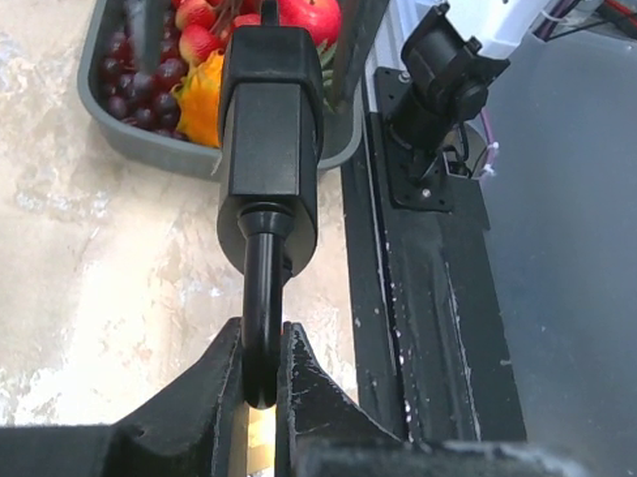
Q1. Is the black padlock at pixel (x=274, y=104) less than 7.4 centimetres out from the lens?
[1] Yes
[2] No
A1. 2

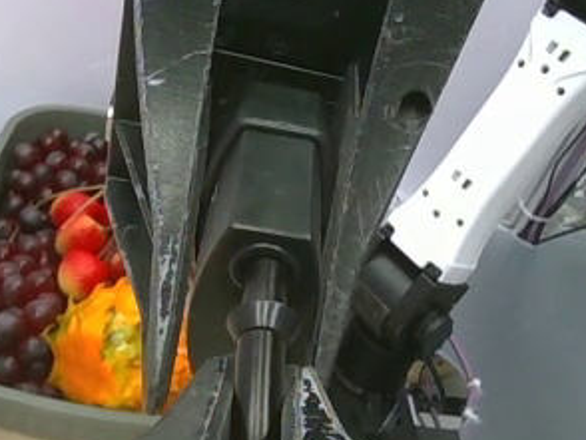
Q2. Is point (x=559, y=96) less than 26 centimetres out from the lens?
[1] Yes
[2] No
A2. 2

